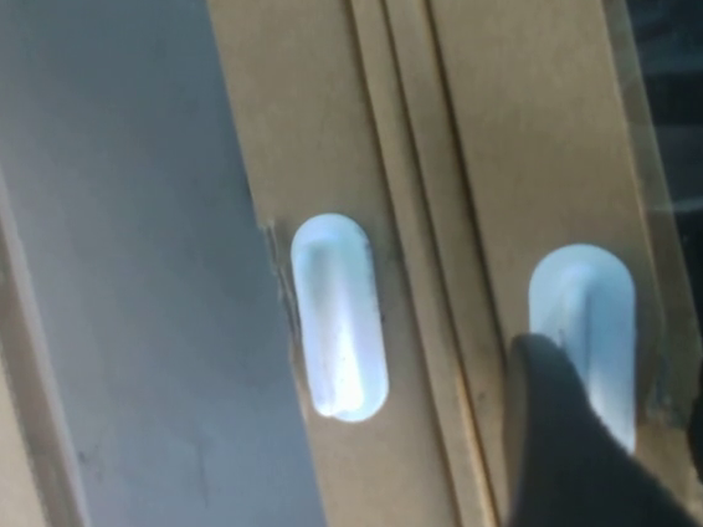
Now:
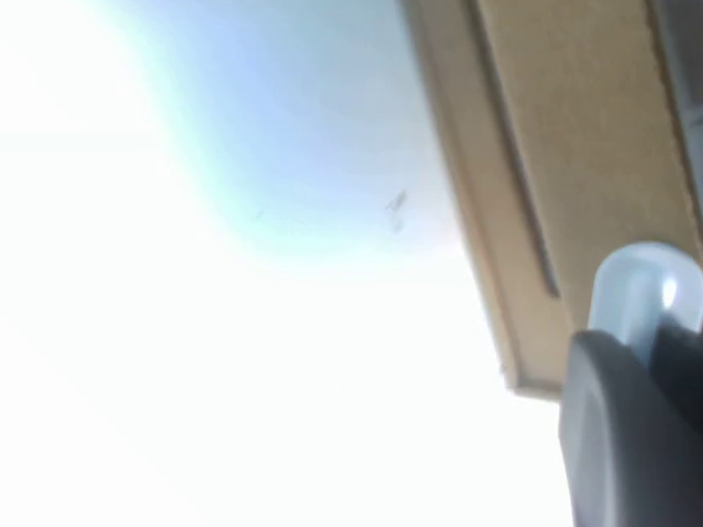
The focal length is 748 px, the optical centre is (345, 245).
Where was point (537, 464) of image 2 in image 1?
out of view
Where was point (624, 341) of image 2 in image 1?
moved
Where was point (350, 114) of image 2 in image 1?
out of view
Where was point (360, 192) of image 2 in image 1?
out of view
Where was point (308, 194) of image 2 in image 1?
out of view
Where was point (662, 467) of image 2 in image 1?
on the gripper
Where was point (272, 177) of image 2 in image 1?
out of view
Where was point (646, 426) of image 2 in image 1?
on the gripper
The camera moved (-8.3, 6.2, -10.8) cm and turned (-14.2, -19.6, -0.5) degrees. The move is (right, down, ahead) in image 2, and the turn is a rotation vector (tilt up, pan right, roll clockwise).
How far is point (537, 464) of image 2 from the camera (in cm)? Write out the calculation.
Match in image 1: out of view, so can't triangulate
Estimated depth ≈ 37.6 cm
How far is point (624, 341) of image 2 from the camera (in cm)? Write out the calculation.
Match in image 1: it moved, so can't triangulate
Estimated depth ≈ 11.6 cm
